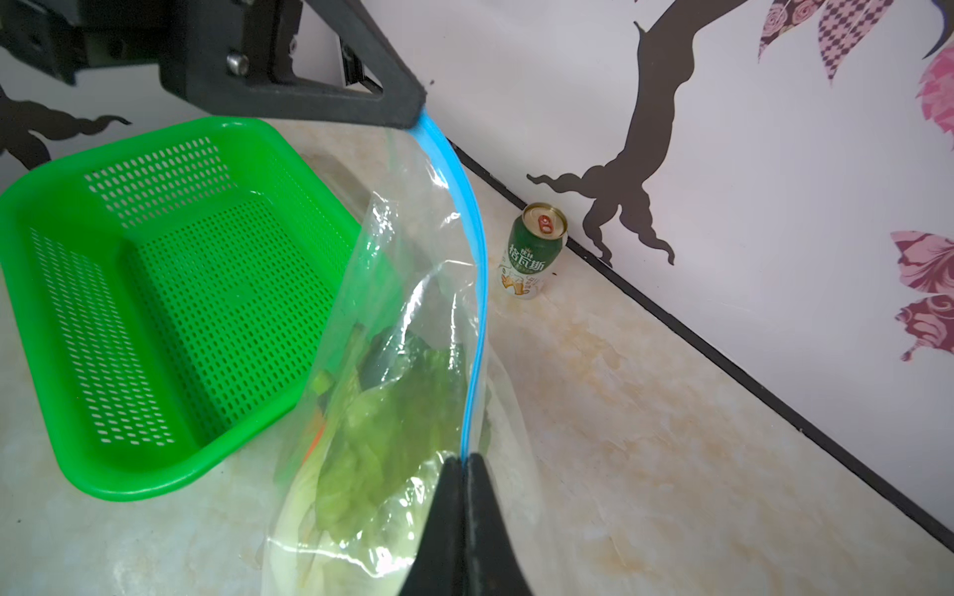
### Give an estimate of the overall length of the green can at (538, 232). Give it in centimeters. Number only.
11.5

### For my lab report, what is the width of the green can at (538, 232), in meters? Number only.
0.056

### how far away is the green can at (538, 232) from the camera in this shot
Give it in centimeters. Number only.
37.3

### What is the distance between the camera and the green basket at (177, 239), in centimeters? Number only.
43.2

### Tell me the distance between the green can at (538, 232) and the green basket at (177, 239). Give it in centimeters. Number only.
45.6

